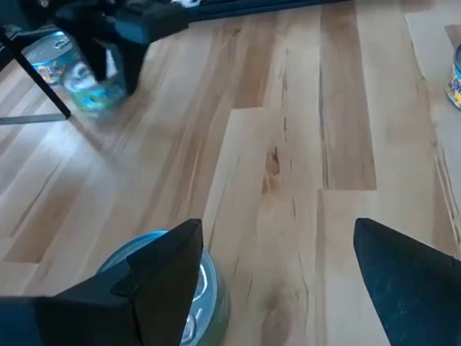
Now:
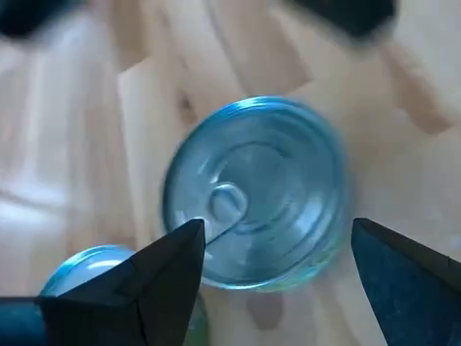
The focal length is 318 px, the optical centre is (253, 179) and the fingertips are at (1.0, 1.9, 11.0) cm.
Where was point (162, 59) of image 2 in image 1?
[271, 113]
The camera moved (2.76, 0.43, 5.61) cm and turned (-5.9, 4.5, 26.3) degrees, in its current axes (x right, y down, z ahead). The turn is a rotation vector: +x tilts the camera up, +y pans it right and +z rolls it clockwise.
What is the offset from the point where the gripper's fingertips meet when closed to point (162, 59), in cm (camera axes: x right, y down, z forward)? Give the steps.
Same point in image 1: (271, 113)
Lens distortion: small
With the camera's turn undone = (271, 113) rotated by (5.9, -4.5, -26.3) degrees = (207, 83)
Disparity in x = 207 - 162 = 45 px
Pixels from centre = 207 - 253 = -46 px
Depth = (focal length * move right - pixels from centre * move ahead) / disparity = (318 * 2.76 - (-46) * 5.61) / 45 = (877.68 - (-258.06)) / 45 = 1135.74 / 45 = 25.2 cm
Right of the camera = (x - centre x) * depth / focal length = (162 - 253) * 25.2 / 318 = -7.2 cm
Down from the camera = (y - centre y) * depth / focal length = (59 - 179) * 25.2 / 318 = -9.5 cm
Offset = (right, down, depth) - fingertips = (-7.2, -9.5, 25.2) - (1.0, 1.9, 11.0) = (-8.2, -11.4, 14.2) cm
If I closed now, would that point be between the fingertips? no
